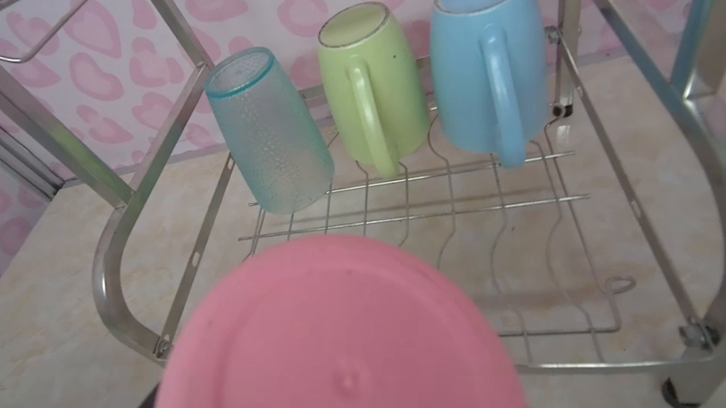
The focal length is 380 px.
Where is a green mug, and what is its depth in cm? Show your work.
Position in the image: (374, 91)
Endpoints: (330, 106), (419, 76)
Span in pixels = √((419 − 330)² + (106 − 76)²) = 94 px
Real span ≈ 7.3 cm
Depth = focal length × real span / span in pixels = 380 × 7.3 / 94 = 29.5 cm
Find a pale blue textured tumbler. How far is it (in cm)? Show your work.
Position in the image: (279, 153)
Endpoints: (230, 56), (307, 205)
Span in pixels = √((307 − 230)² + (205 − 56)²) = 168 px
Real span ≈ 12.8 cm
Depth = focal length × real span / span in pixels = 380 × 12.8 / 168 = 29.0 cm
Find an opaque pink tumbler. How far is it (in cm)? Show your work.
Position in the image: (340, 394)
Endpoints: (165, 373), (515, 373)
Span in pixels = 515 − 165 = 350 px
Real span ≈ 5.6 cm
Depth = focal length × real span / span in pixels = 380 × 5.6 / 350 = 6.1 cm
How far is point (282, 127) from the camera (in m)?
0.289
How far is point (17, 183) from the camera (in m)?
0.651
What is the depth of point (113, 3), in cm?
44.2
